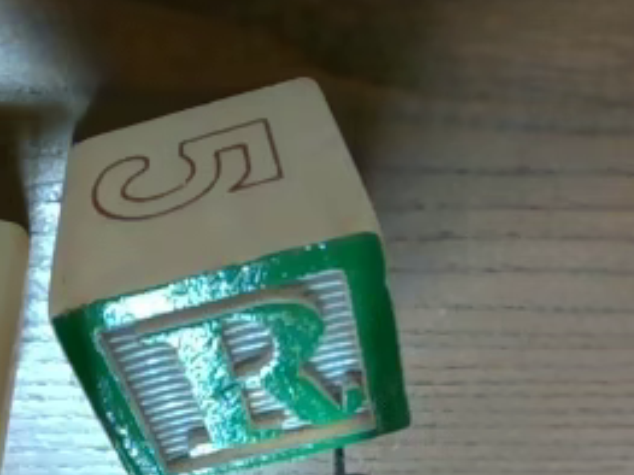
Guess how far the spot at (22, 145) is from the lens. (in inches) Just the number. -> 3.5
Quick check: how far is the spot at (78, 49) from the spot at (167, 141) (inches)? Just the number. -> 0.5
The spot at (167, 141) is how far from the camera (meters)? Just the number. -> 0.085
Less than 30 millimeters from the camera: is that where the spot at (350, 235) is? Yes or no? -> No
